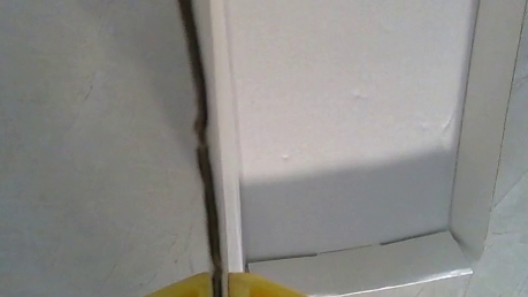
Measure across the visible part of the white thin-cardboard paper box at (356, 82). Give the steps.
True size ≈ 16.4 cm
Opposite edges: (203, 63), (506, 102)
Size in pixels = √((506 − 203)² + (102 − 63)²) = 305 px
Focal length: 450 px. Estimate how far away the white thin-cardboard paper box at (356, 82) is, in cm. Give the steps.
Depth = focal length × true size / size in pixels = 450 × 16.4 / 305 = 24.2 cm
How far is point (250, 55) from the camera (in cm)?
23.5
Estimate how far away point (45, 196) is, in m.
0.253
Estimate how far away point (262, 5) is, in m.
0.227
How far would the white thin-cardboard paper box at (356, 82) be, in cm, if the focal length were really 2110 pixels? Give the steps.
Depth = focal length × true size / size in pixels = 2110 × 16.4 / 305 = 113.5 cm
